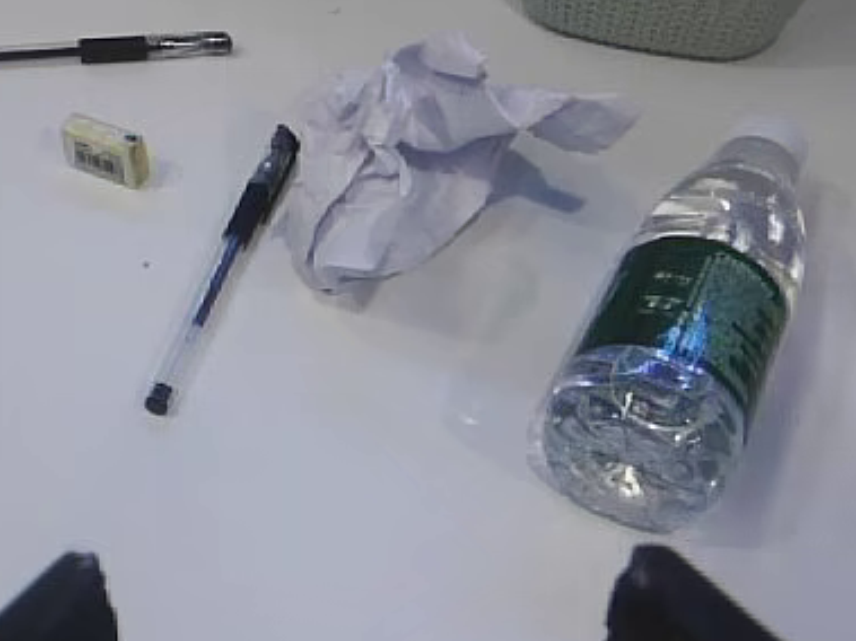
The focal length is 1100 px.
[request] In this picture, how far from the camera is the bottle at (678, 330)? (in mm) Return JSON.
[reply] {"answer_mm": 343}
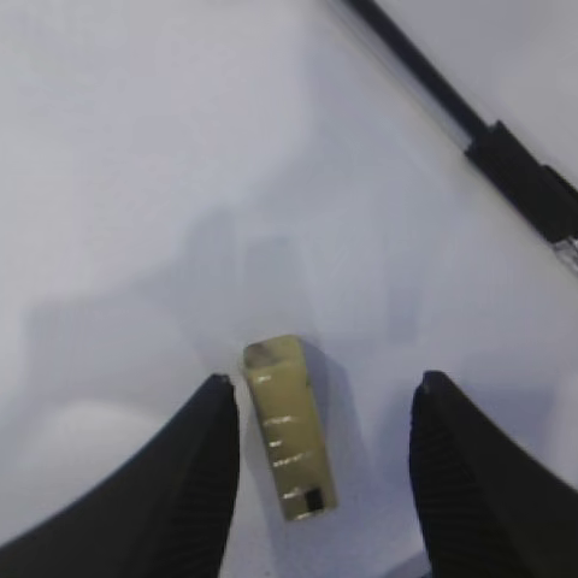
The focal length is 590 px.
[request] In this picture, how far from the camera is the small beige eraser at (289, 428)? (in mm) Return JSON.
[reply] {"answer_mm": 115}
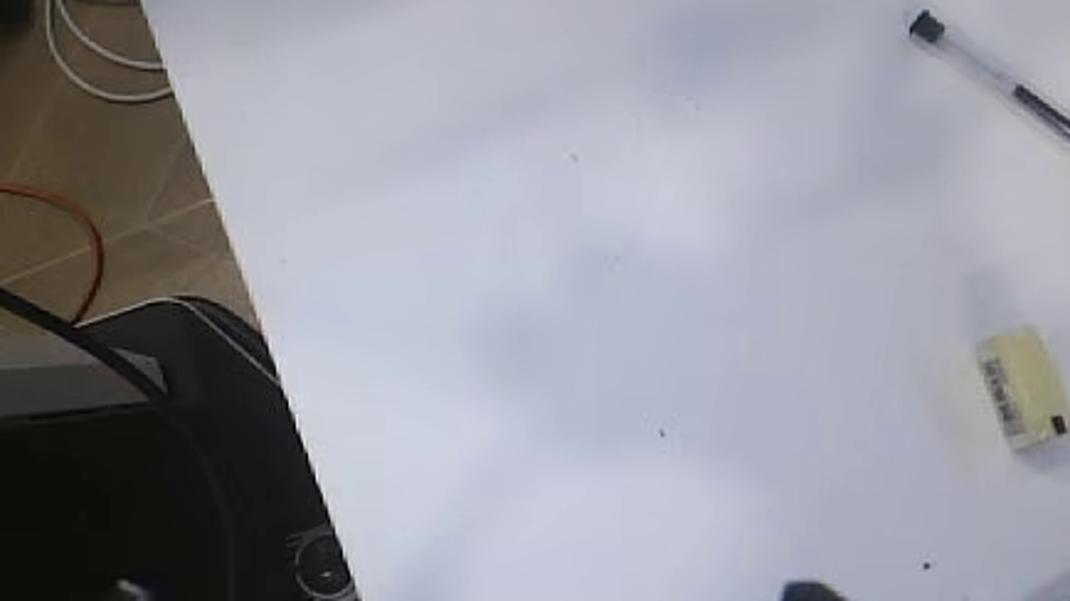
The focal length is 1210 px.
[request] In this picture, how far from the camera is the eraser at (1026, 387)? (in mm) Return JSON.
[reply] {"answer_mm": 338}
